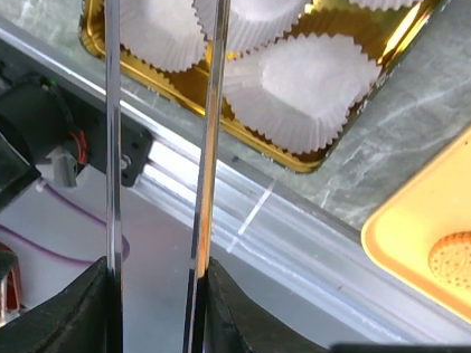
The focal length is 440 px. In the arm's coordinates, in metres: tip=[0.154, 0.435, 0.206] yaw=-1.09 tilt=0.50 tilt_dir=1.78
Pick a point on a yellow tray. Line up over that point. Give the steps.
Yellow tray: at (468, 190)
Where the gripper would land: (307, 64)
Offset right in the picture ~ 0.113 m
Offset up in the picture ~ -0.061 m
Picture right, in the arm's axes = (cos(yaw), sin(yaw)) = (cos(-1.09), sin(-1.09)) = (0.462, -0.887)
Picture up, in the arm's axes = (-sin(yaw), cos(yaw)) = (0.887, 0.462)
Move = offset right * picture right + offset up * picture up = 0.113 * (0.462, -0.887) + (-0.061) * (0.887, 0.462) = (-0.002, -0.128) m
New position = tip + move = (0.154, 0.435) + (-0.002, -0.128) = (0.152, 0.307) m
Length of the move = sqrt((-0.002)**2 + (-0.128)**2) = 0.128 m
Lined up before moving (within 0.02 m)? 0.128 >= 0.02, so no
